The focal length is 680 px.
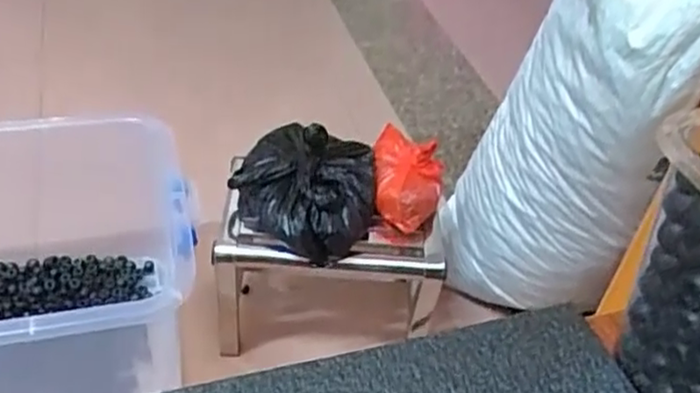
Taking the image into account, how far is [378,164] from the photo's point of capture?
909 mm

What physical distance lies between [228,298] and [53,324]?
0.42 metres

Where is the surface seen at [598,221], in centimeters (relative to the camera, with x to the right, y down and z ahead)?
(29.8, 3.0, 81.4)

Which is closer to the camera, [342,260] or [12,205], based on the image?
[342,260]

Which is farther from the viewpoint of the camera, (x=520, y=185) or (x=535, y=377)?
(x=520, y=185)

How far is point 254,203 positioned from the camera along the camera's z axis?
2.823 feet

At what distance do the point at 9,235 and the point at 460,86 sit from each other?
942 millimetres

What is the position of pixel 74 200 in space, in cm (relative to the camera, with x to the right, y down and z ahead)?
(-47.8, 0.7, 117.8)

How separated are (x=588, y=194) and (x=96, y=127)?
0.72 meters

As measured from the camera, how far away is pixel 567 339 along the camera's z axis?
367 mm

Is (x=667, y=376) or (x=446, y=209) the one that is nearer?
(x=667, y=376)

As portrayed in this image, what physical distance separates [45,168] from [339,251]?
578 millimetres

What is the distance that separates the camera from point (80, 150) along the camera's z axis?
3.594ft

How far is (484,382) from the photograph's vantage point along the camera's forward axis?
0.34 metres

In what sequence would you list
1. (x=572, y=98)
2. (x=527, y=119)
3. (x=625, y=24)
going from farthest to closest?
1. (x=527, y=119)
2. (x=572, y=98)
3. (x=625, y=24)

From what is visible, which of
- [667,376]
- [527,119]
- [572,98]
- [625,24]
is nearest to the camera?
[667,376]

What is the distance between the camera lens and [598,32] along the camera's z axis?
66.4cm

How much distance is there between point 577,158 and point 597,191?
4.4cm

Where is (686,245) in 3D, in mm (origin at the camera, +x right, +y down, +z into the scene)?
(146, 21, 294)

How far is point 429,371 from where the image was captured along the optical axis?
0.34 metres

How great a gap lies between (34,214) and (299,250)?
2.017ft

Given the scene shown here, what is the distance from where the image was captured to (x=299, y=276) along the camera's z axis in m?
1.04

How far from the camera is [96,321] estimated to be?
65.8 cm
